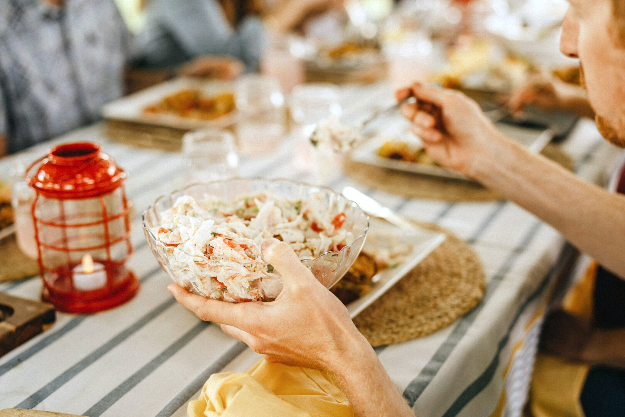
the woven round placemat at pixel [432, 183] depth: 1.13 meters
the white rectangular plate at pixel [434, 170] range from camera: 1.12 meters
camera distance difference pixel [91, 0] vs pixel [412, 155]: 0.44 meters
viewer distance to the drinking glass at pixel [259, 114]: 1.28 meters
the red lantern z-depth: 0.88 meters
pixel [34, 97] z-depth: 1.50 meters
